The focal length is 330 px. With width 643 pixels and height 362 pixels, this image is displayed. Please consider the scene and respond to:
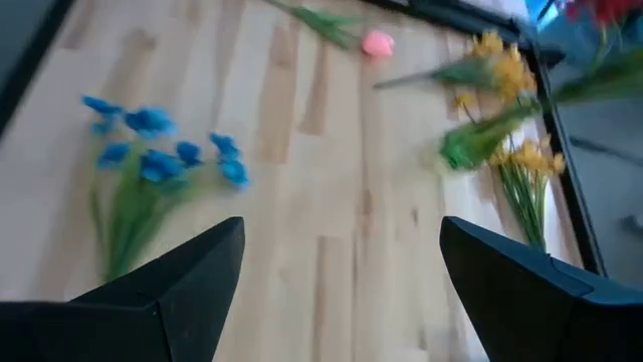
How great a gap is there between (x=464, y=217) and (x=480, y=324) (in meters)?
0.385

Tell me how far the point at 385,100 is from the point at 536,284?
1.426 feet

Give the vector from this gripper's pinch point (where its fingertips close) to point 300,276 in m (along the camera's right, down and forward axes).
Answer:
(-0.030, 0.084, 0.234)

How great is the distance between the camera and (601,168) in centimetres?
184.7

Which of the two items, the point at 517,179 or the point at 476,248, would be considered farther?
the point at 517,179

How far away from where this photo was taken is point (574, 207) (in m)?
0.499

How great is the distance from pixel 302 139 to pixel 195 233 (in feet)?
0.551

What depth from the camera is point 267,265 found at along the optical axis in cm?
33.6

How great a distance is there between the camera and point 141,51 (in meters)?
0.386

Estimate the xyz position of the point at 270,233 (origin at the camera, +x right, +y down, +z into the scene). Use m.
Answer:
(-0.052, 0.059, 0.350)

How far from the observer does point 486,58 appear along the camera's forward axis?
1.816 feet

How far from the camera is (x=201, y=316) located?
0.075m

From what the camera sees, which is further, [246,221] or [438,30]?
[438,30]

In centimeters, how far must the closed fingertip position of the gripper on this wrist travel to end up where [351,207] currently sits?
28.5

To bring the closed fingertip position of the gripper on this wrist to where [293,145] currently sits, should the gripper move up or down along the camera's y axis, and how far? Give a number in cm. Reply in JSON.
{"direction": "up", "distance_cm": 5.9}

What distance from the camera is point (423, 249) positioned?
1.312ft

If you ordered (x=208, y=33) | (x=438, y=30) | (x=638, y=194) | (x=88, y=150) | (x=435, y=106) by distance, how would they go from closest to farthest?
(x=88, y=150)
(x=208, y=33)
(x=435, y=106)
(x=438, y=30)
(x=638, y=194)

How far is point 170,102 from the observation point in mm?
372

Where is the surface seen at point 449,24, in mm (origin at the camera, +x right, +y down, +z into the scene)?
(234, -277, 582)

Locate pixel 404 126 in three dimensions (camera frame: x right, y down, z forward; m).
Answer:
(0.122, -0.075, 0.469)

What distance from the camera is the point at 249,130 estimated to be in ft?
1.279

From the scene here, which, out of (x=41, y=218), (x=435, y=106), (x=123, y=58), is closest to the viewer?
(x=41, y=218)

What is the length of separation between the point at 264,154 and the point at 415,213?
20.3 centimetres

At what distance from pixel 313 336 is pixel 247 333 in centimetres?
6.6

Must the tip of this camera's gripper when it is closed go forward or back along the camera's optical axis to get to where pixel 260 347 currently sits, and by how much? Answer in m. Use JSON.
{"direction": "forward", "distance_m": 0.197}

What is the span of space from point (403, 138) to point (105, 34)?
394mm

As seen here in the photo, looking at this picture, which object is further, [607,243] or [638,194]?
[638,194]
